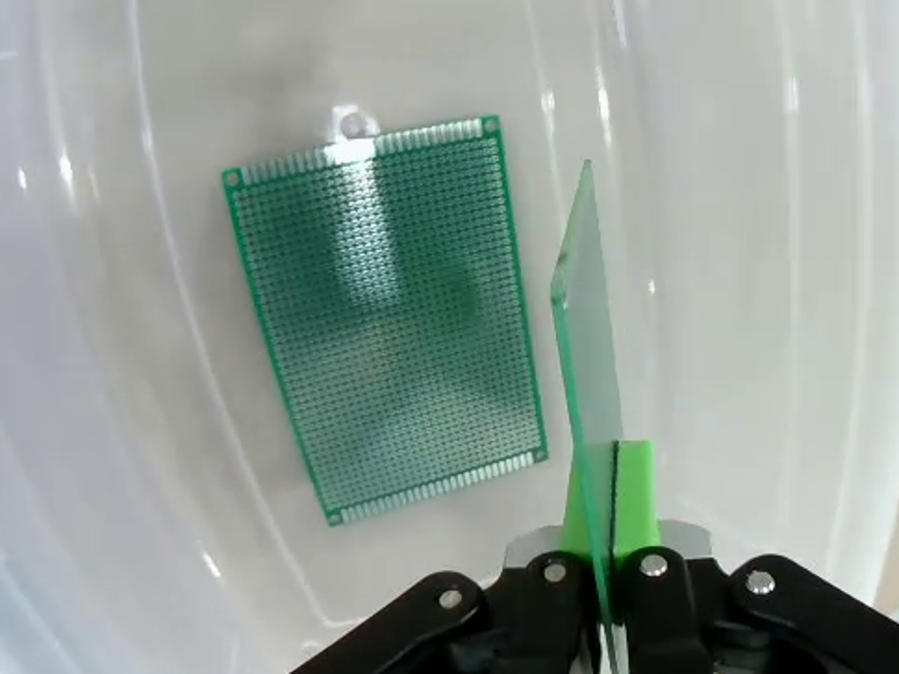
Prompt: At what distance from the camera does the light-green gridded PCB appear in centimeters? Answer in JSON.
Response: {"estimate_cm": 19.1}

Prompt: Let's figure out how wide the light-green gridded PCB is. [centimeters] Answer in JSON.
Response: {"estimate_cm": 8.1}

